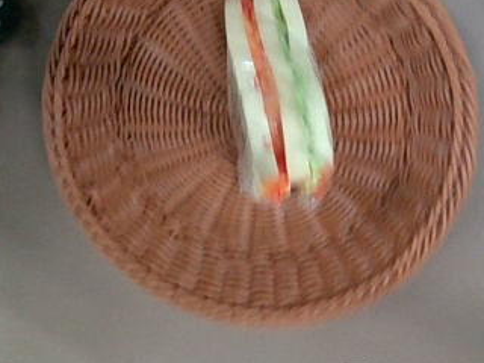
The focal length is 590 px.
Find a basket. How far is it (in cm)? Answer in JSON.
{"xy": [133, 153], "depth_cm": 45.2}
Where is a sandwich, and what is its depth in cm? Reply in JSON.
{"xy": [279, 96], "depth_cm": 34.1}
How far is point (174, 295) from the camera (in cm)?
43.8
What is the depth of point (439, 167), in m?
0.40
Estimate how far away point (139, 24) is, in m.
0.42
